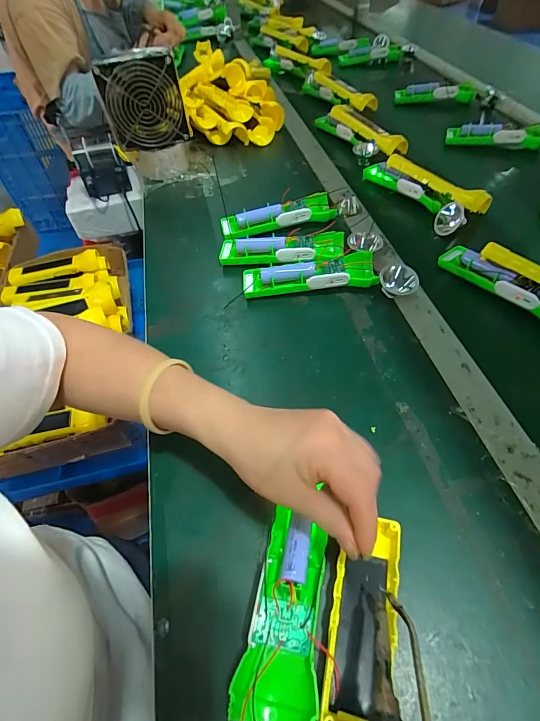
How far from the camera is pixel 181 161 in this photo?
0.646 meters

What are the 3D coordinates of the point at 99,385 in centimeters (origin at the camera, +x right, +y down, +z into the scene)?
(-13.1, 1.9, 28.3)

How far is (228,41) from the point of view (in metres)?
1.179

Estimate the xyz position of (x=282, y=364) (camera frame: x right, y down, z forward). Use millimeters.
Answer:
(14, 4, 405)

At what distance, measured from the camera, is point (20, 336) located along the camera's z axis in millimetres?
258

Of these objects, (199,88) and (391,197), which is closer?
(391,197)

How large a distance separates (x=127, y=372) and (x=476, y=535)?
300 millimetres

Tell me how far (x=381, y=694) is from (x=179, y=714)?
13.7 centimetres

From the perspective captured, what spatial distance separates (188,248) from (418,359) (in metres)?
0.359

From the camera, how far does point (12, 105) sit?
148.5cm

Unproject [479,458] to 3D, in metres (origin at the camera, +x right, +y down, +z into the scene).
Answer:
(0.184, 0.086, 0.325)

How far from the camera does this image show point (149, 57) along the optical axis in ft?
1.788

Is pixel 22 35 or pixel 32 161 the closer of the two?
pixel 22 35

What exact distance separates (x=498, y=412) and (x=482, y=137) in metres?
0.576

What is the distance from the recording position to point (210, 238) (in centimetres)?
54.7

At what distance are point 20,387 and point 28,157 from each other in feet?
6.009

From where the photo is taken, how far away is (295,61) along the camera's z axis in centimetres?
95.9

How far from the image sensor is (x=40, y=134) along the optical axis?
1.533m

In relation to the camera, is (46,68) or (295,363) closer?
(295,363)

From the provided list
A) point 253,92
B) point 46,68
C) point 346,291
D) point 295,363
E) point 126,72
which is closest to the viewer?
point 295,363

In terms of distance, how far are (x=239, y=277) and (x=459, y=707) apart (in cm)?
44.4

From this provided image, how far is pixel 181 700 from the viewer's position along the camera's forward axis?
0.241 m

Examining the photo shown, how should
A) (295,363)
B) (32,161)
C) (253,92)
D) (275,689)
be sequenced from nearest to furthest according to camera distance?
(275,689), (295,363), (253,92), (32,161)
